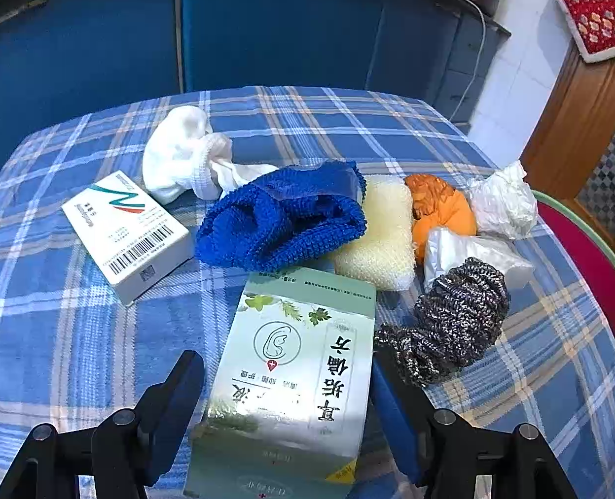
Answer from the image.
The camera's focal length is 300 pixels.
From this vantage point, how far off is the steel scourer at (452, 319)? Answer: ~11.4 centimeters.
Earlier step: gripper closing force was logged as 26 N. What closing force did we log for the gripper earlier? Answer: The logged closing force was 26 N.
Between the white box at (127, 231) and the blue knitted cloth at (285, 221), how far is it? Answer: ~8.7 centimeters.
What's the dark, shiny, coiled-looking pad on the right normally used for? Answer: It's normally used for scrubbing stuck-on dirt off pots and pans.
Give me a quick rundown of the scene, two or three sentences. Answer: The gripper's two black fingers are either side of a pale green carton with Chinese text on a table with a checked cover. Beyond it are a white box with a barcode, a bunched blue cloth, a pale yellow sponge, an orange wad, a dark metallic scourer and some crumpled white pieces. Blue cabinets or panels are in the background.
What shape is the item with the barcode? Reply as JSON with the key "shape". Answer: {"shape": "rectangular box"}
